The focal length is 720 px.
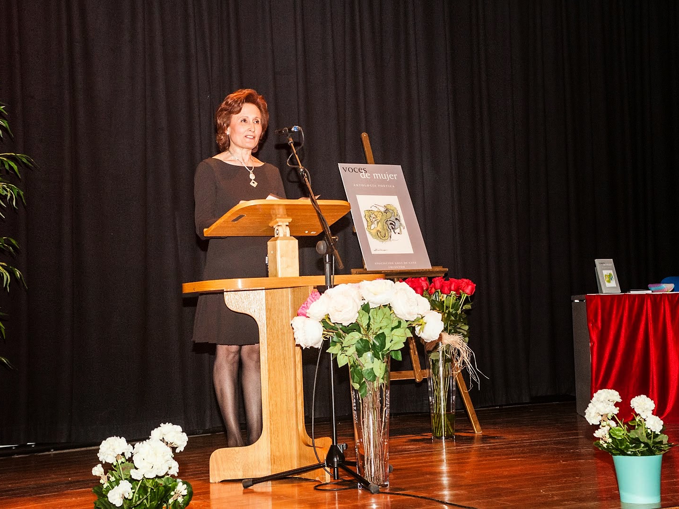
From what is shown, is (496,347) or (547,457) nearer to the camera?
(547,457)

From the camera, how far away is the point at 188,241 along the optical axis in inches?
183

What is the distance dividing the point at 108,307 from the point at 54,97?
52.5 inches

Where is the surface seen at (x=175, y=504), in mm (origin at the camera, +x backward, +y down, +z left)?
(-1865, 651, 426)

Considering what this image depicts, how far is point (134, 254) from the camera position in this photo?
4.52 m

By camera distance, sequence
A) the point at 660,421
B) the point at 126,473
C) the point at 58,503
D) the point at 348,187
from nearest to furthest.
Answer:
the point at 126,473 → the point at 660,421 → the point at 58,503 → the point at 348,187

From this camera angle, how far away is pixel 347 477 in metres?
2.95

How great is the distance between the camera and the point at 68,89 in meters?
4.44

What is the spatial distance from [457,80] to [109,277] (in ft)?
9.68

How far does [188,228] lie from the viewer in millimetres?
4666

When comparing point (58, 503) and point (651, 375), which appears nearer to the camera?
point (58, 503)

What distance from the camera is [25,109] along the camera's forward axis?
14.3 feet

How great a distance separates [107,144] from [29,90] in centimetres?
55

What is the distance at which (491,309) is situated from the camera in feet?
17.8

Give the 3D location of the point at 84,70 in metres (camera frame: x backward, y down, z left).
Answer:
(-4.50, -1.15, 1.59)

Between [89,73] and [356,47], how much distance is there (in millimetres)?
1869

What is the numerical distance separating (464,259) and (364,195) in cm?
153

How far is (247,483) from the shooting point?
9.14 feet

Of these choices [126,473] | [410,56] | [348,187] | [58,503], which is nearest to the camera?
[126,473]

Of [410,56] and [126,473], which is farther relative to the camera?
[410,56]

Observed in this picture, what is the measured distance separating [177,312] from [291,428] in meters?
1.90

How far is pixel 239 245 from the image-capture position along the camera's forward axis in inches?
128

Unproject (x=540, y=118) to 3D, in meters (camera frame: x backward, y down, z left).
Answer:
(-5.70, -1.09, -1.61)
